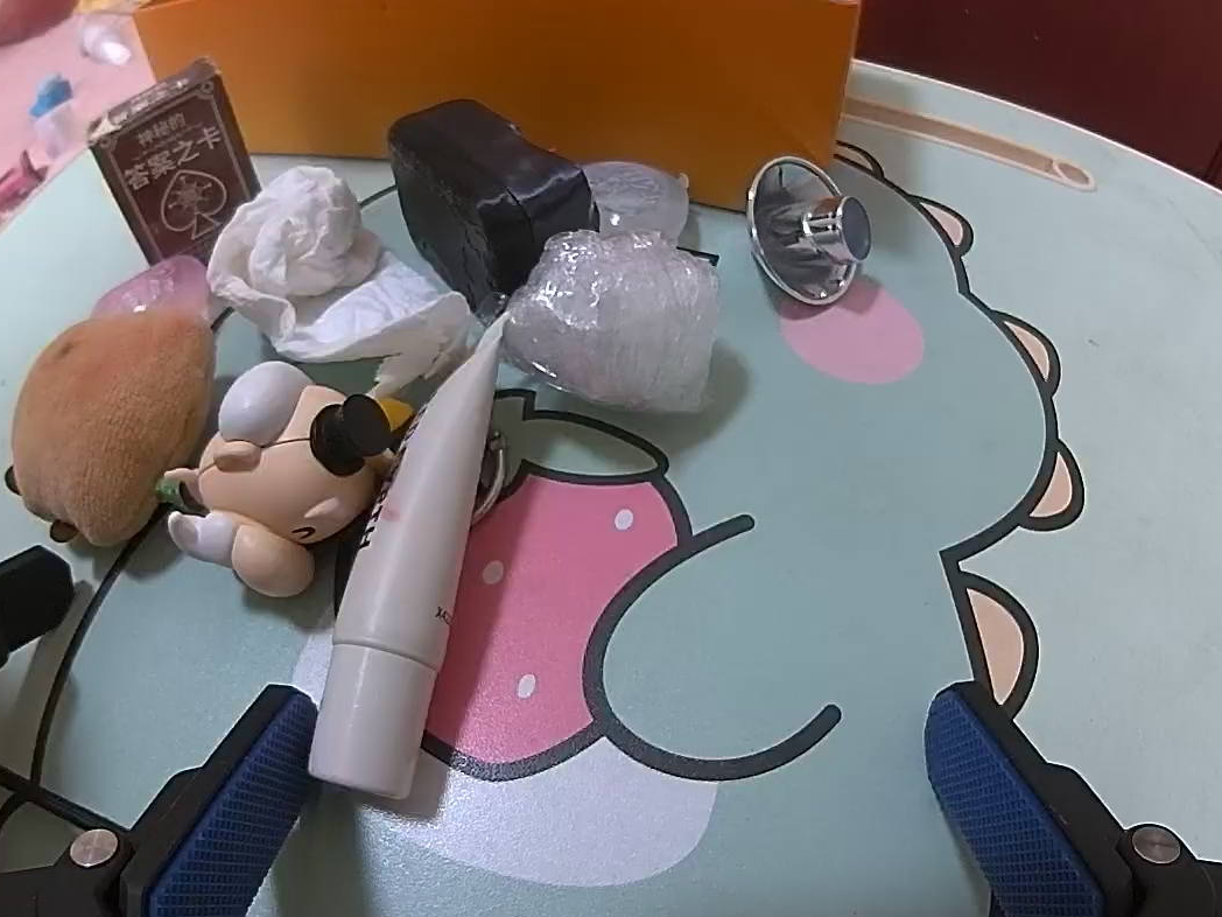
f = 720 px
Tapping the white tube on its left side as the camera sees it: will that move the white tube away from the brown plush toy?
Answer: yes
With x increasing rightward, is the step dx from the white tube to the image centre positive?
Answer: yes
